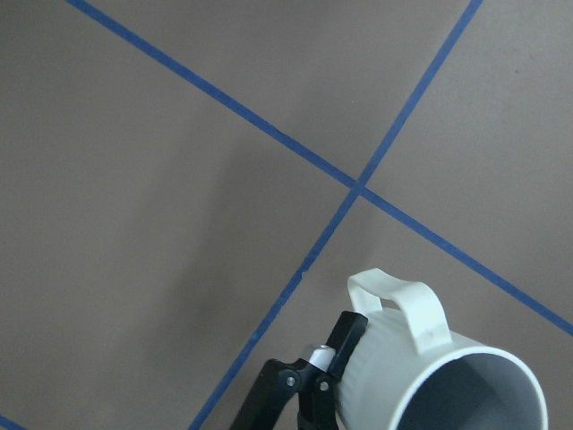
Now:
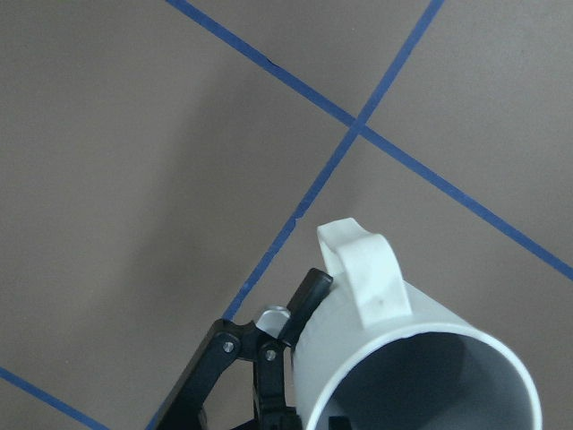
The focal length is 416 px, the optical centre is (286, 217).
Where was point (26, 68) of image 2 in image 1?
[49, 136]
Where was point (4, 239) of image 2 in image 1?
[20, 297]
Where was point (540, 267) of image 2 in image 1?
[526, 314]
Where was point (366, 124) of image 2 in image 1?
[366, 185]
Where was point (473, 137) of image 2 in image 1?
[462, 197]
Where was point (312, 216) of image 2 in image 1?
[317, 269]
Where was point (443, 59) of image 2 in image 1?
[433, 128]
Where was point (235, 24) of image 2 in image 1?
[246, 97]
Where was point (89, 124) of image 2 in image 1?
[108, 187]
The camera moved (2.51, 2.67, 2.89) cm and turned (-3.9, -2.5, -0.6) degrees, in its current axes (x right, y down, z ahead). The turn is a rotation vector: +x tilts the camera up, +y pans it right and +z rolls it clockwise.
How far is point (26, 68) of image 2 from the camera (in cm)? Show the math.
Match in image 1: (49, 136)
Lens distortion: small
With the camera's turn undone = (49, 136) rotated by (3.9, 2.5, 0.6) degrees = (70, 106)
Shift in x = 70 - 26 = 44 px
Pixels from centre = 70 - 286 = -216 px
Depth = (focal length * move right - pixels from centre * move ahead) / shift = (416 * 2.51 - (-216) * 2.89) / 44 = (1044.16 - (-624.24)) / 44 = 1668.4 / 44 = 37.9 cm
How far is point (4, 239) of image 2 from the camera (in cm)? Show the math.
Match in image 1: (20, 297)
Lens distortion: small
With the camera's turn undone = (20, 297) rotated by (3.9, 2.5, 0.6) degrees = (47, 264)
Shift in x = 47 - 4 = 43 px
Pixels from centre = 47 - 286 = -239 px
Depth = (focal length * move right - pixels from centre * move ahead) / shift = (416 * 2.51 - (-239) * 2.89) / 43 = (1044.16 - (-690.71)) / 43 = 1734.87 / 43 = 40.3 cm
